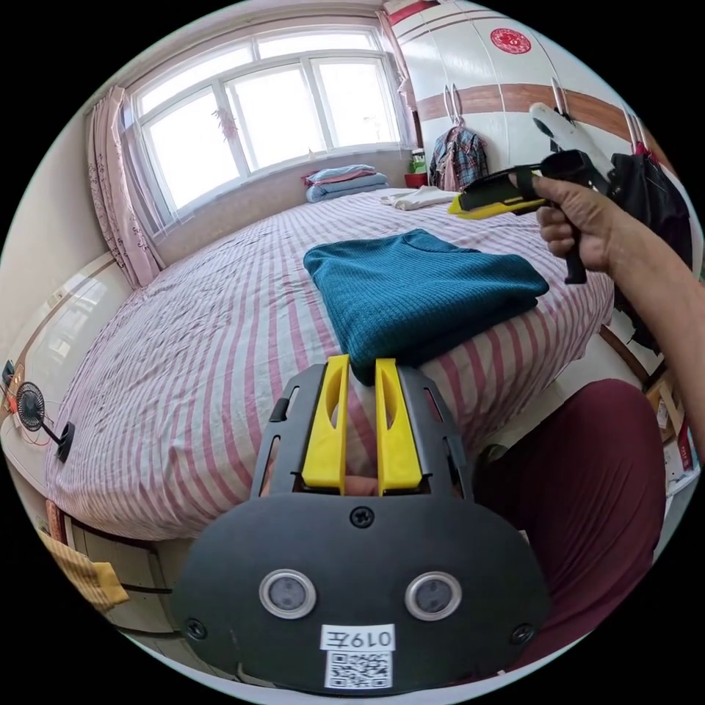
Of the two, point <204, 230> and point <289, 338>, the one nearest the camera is point <289, 338>.
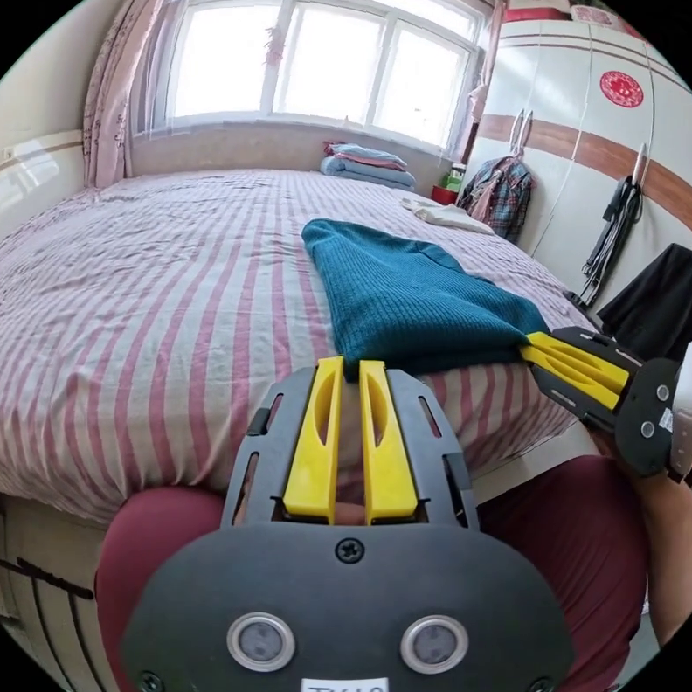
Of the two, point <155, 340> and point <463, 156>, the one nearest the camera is point <155, 340>.
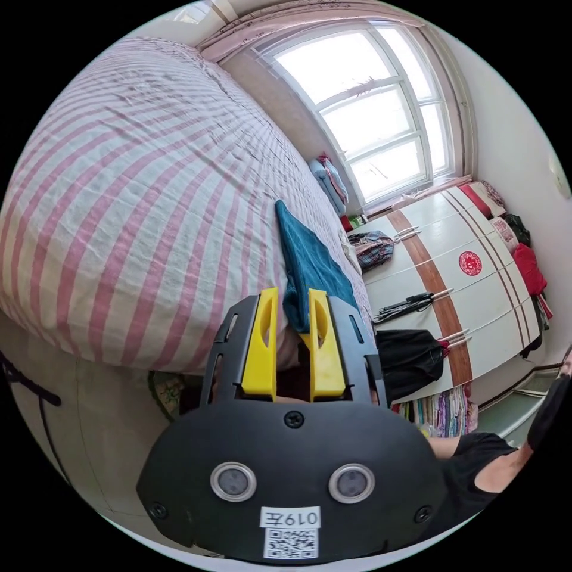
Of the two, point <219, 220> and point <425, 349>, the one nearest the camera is point <219, 220>.
